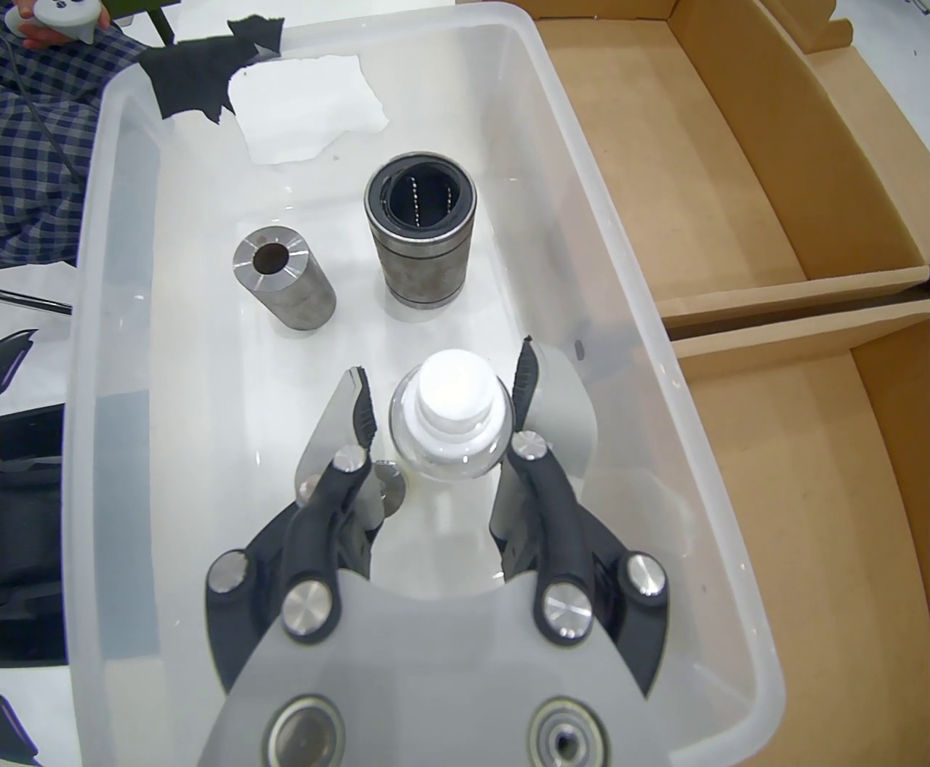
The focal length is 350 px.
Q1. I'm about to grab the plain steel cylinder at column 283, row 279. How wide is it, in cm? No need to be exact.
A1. 4 cm wide.

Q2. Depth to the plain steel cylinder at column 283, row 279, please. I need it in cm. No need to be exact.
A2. Approximately 17 cm.

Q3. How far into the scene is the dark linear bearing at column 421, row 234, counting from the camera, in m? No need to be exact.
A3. Its depth is about 0.15 m.

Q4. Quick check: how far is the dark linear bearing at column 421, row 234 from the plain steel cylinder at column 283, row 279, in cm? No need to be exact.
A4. Estimated: 7 cm.

